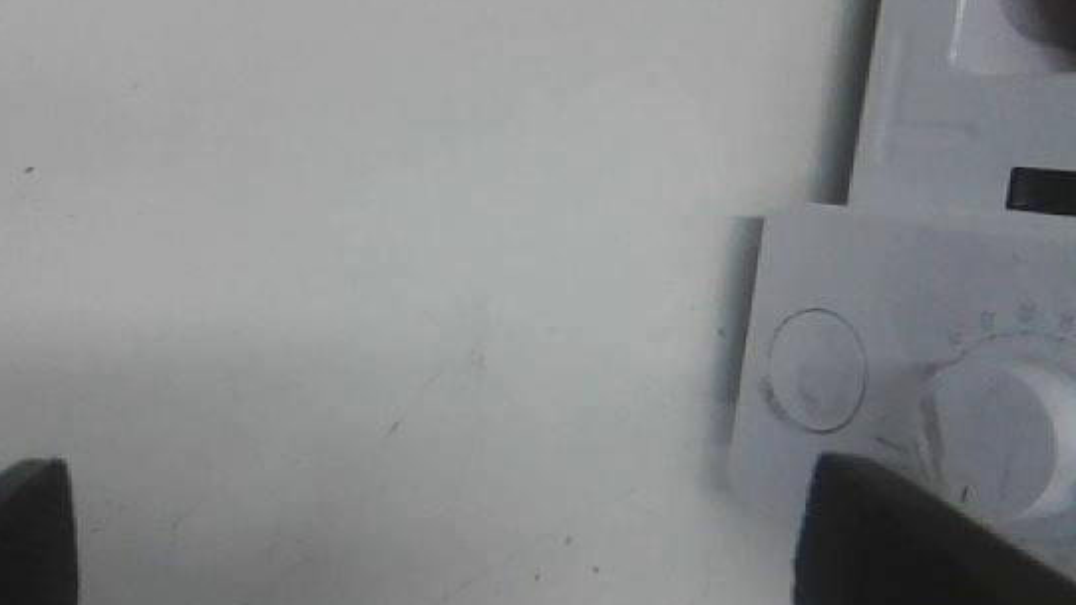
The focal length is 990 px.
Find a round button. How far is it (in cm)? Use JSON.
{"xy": [818, 369], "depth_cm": 30.1}
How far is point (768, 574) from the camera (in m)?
0.359
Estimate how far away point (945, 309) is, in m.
0.264
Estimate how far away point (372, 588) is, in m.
0.287
